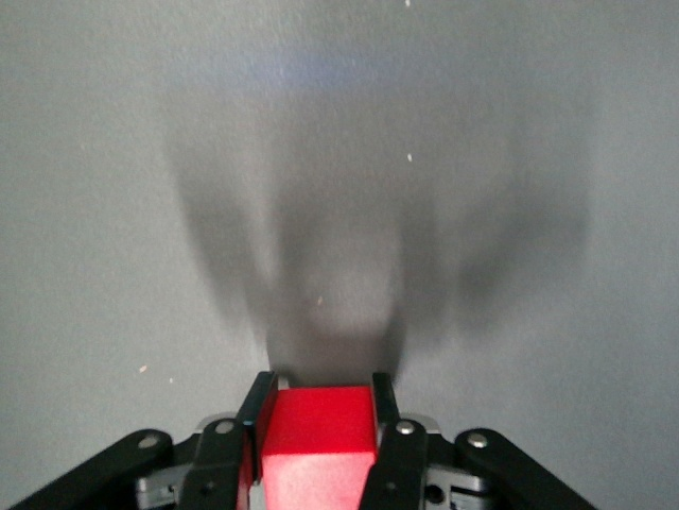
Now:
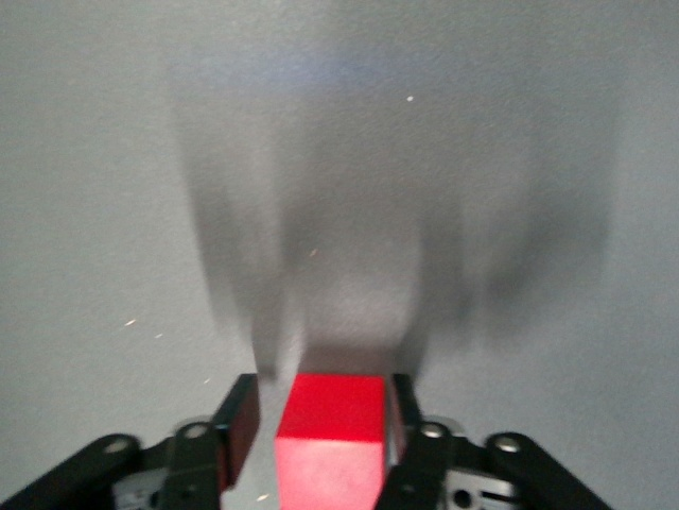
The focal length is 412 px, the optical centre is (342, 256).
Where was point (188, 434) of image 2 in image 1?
on the gripper
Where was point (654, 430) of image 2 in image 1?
[635, 424]
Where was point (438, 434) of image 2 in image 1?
on the gripper
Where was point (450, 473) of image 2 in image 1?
on the gripper
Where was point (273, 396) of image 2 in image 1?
hidden
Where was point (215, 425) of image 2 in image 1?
on the gripper
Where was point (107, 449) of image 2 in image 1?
on the gripper
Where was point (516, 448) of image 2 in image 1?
on the gripper
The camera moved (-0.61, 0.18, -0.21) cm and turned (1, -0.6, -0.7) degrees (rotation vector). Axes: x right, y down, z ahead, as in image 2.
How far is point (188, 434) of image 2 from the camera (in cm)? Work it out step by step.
In image 1: it moves with the camera, so can't triangulate
Estimated depth ~ 11.4 cm
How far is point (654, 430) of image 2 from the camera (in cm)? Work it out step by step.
In image 1: (635, 424)
Lens distortion: small
Corrected for the turn = (635, 424) rotated by (-1, 0.6, 0.7) degrees = (642, 437)
Shift in x = 642 - 654 = -12 px
Pixels from centre = 642 - 342 = 300 px
Depth = (focal length * move right - pixels from centre * move ahead) / shift = (412 * (-0.61) - 300 * (-0.21)) / (-12) = (-251.32 - (-63)) / (-12) = -188.32 / (-12) = 15.7 cm
